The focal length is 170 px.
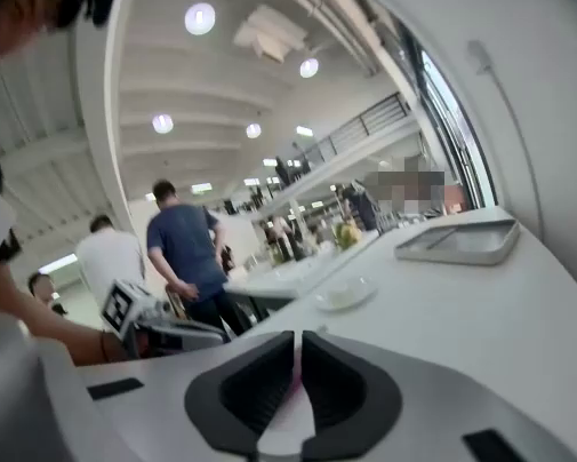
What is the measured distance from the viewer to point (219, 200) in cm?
639.4

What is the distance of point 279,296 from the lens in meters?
0.579

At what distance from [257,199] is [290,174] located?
1600 millimetres

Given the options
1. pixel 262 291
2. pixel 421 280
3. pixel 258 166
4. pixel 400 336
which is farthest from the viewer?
pixel 258 166

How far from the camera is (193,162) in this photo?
18.067 ft

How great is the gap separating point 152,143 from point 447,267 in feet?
19.245

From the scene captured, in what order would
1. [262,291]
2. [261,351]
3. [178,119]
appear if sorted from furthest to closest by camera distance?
[178,119]
[262,291]
[261,351]

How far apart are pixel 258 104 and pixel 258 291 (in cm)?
577.4

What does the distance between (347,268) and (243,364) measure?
23.07 inches

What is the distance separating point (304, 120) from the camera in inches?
205.90

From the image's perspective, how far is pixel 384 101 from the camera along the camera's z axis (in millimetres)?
3820

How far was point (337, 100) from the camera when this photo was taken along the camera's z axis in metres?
4.454

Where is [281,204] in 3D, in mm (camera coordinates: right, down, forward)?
(-259, -1011, 6458)

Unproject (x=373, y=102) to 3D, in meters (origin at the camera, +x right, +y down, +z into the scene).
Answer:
(2.323, -3.696, 4.015)

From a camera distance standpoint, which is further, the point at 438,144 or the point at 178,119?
the point at 178,119

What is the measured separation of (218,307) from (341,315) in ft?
3.255

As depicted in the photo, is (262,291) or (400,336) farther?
(262,291)

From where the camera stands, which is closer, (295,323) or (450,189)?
(295,323)

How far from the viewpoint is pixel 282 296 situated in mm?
561

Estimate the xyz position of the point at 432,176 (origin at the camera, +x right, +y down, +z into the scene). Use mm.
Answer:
(3074, -1241, 2995)

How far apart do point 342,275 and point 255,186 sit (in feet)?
21.702

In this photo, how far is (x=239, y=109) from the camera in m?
4.504

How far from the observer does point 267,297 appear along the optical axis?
646 mm
